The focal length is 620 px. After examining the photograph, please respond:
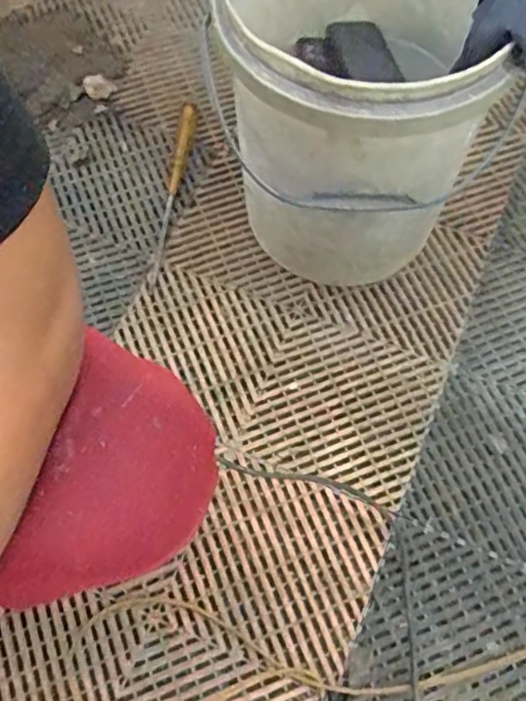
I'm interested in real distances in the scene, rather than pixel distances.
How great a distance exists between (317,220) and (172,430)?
0.39 m

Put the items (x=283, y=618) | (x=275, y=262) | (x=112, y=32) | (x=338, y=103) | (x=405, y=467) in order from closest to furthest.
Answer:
1. (x=338, y=103)
2. (x=283, y=618)
3. (x=405, y=467)
4. (x=275, y=262)
5. (x=112, y=32)

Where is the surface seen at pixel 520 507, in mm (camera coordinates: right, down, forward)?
(288, 176, 673)

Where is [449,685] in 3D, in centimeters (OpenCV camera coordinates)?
(18.6, 33.5, 58.9)

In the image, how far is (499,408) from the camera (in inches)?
28.51

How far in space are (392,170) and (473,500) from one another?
1.198 ft

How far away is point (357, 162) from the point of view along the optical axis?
1.921ft

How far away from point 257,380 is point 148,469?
0.42 meters

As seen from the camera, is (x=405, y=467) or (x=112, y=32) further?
(x=112, y=32)

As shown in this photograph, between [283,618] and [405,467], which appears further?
[405,467]

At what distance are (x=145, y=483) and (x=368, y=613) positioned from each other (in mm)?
407

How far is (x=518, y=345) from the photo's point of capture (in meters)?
0.76

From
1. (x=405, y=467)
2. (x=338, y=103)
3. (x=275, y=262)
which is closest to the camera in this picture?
(x=338, y=103)

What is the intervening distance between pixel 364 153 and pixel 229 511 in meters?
0.39

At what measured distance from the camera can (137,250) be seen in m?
0.83

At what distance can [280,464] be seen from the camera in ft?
2.30

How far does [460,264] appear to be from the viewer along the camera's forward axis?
0.81 m

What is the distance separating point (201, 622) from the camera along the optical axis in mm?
622

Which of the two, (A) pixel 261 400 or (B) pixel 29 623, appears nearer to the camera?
(B) pixel 29 623

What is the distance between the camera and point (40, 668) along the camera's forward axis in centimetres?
60.4

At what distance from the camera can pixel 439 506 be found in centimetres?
67.5

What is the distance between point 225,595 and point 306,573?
0.09 m

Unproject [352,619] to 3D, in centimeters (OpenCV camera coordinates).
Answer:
(9.3, 28.2, 62.5)
